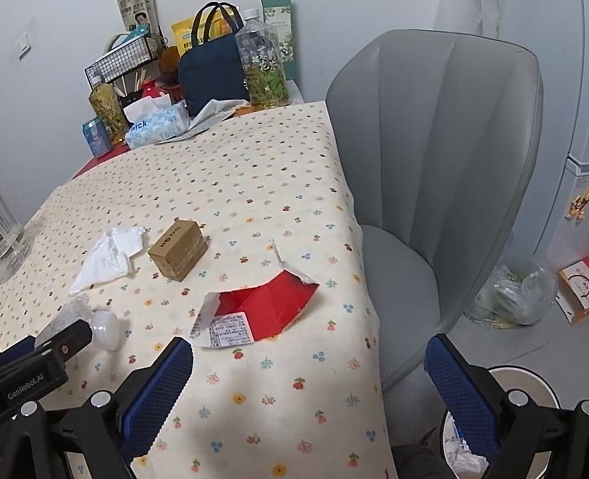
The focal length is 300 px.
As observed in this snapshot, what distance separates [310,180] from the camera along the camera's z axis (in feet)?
1.08

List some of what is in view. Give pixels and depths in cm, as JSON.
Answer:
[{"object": "round trash bin", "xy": [521, 381], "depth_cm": 37.3}, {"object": "grey chair", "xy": [443, 173], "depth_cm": 48.5}, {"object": "tissue", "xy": [108, 258], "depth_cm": 26.7}, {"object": "box", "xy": [178, 250], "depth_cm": 23.8}, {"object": "red wrapper", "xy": [260, 313], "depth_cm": 20.4}]

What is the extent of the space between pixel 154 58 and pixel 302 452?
1.04 m

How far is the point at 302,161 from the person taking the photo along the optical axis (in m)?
0.37

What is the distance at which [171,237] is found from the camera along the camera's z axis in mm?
240

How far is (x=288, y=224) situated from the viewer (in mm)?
275

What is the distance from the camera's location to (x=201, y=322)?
0.605 ft

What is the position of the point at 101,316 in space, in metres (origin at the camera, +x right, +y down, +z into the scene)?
(-0.150, 0.057, 0.187)

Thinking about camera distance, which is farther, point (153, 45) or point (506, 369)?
point (153, 45)

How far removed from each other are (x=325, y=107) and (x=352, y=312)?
0.44m

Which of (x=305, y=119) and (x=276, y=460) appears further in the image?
(x=305, y=119)

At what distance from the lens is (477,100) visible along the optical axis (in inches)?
14.70

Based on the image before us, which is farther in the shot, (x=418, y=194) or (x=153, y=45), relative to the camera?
(x=153, y=45)

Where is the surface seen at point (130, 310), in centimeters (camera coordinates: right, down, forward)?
(-14.7, 6.2, 22.9)

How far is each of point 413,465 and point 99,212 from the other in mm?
562

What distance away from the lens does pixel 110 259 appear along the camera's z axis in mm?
266

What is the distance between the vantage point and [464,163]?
0.43 meters

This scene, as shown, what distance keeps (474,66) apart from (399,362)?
52.1 centimetres
